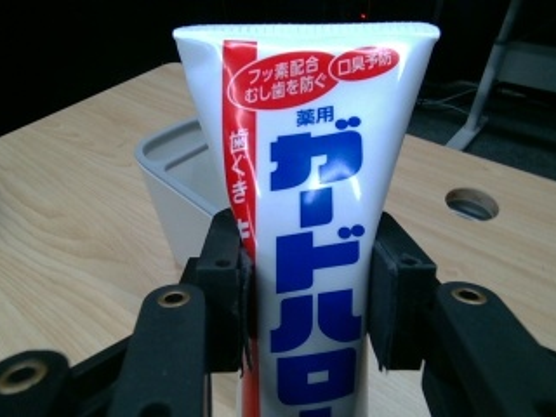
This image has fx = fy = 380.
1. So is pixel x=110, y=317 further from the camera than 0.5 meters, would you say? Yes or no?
No
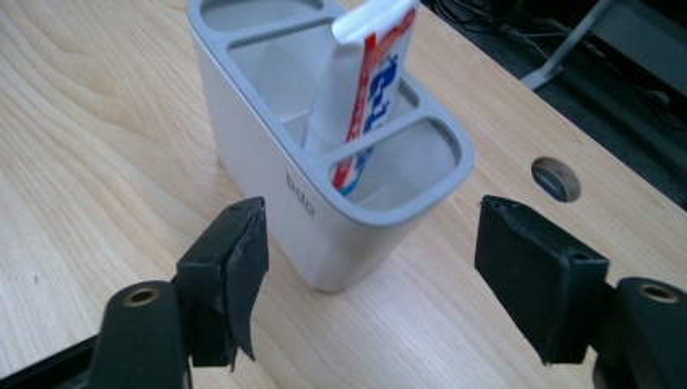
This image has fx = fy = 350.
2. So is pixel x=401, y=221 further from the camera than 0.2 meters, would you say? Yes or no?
No
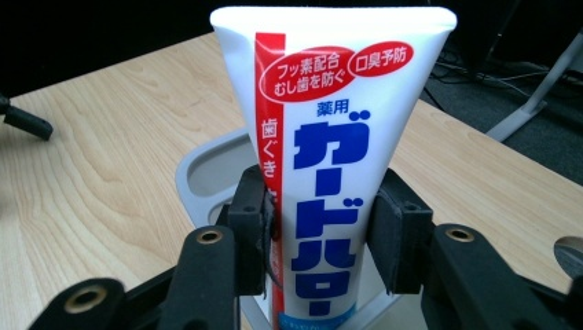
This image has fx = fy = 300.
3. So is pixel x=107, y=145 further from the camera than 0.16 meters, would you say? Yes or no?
Yes
